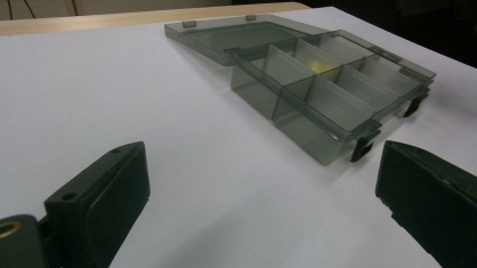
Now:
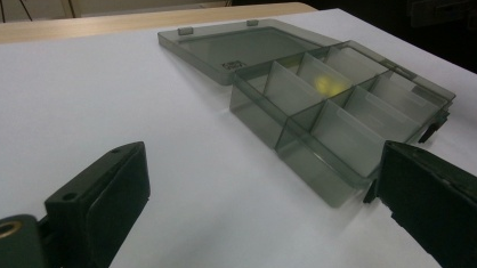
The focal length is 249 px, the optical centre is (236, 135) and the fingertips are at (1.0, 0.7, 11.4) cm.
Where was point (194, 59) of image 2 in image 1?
[198, 45]
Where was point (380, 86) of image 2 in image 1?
[368, 67]
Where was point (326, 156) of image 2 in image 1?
[316, 116]
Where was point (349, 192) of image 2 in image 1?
[336, 146]
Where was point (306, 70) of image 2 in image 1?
[300, 54]
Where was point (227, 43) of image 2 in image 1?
[228, 35]
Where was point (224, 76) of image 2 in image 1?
[225, 59]
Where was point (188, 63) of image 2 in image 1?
[193, 49]
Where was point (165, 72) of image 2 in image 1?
[172, 58]
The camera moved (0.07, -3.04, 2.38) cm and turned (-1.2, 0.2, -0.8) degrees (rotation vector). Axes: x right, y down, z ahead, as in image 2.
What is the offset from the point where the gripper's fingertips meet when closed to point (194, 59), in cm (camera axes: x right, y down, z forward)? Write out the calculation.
Match in image 1: (198, 45)
Lens distortion: small
Without the rotation = (198, 45) rotated by (1.2, -0.2, 0.8) degrees = (198, 38)
Disparity in y = 38 − 59 = -21 px
Pixels from centre = 38 − 135 = -97 px
Depth = (focal length × move down − pixels from centre × move ahead) ÷ disparity = (249 × (-3.04) − (-97) × 2.38) ÷ (-21) = (-756.96 − (-230.86)) ÷ (-21) = -526.1 ÷ (-21) = 25.1 cm
Right of the camera = (x − centre x) × depth ÷ focal length = (194 − 236) × 25.1 ÷ 249 = -4.2 cm
Down from the camera = (y − centre y) × depth ÷ focal length = (59 − 135) × 25.1 ÷ 249 = -7.7 cm
Offset = (right, down, depth) − fingertips = (-4.2, -7.7, 25.1) − (1.0, 0.7, 11.4) = (-5.2, -8.4, 13.7) cm
Is that point where the fingertips would close? no
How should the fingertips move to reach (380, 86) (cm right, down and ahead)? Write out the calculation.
Match in image 1: (368, 67)
Lens distortion: small
Without the rotation = (368, 67) rotated by (1.2, -0.2, 0.8) degrees = (369, 63)
Disparity in y = 63 − 86 = -23 px
Pixels from centre = 63 − 135 = -72 px
Depth = (focal length × move down − pixels from centre × move ahead) ÷ disparity = (249 × (-3.04) − (-72) × 2.38) ÷ (-23) = (-756.96 − (-171.36)) ÷ (-23) = -585.6 ÷ (-23) = 25.5 cm
Right of the camera ≈ 14.9 cm
Down from the camera ≈ -5.2 cm
Offset = (right, down, depth) − fingertips = (14.9, -5.2, 25.5) − (1.0, 0.7, 11.4) = (13.9, -5.9, 14.1) cm
Is that point where the fingertips would close? no
